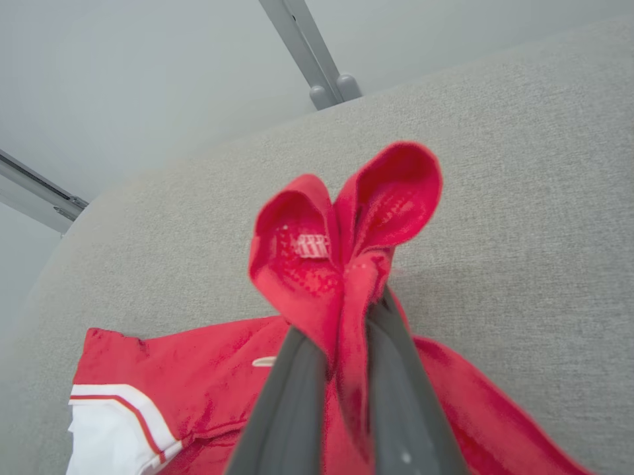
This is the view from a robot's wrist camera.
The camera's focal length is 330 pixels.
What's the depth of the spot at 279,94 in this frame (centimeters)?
75.1 centimeters
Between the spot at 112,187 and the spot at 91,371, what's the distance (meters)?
0.439 meters
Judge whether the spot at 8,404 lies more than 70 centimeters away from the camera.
No
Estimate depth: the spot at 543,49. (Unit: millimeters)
288 millimeters
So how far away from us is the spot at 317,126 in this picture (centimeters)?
38.8 centimeters
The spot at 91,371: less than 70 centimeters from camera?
Yes
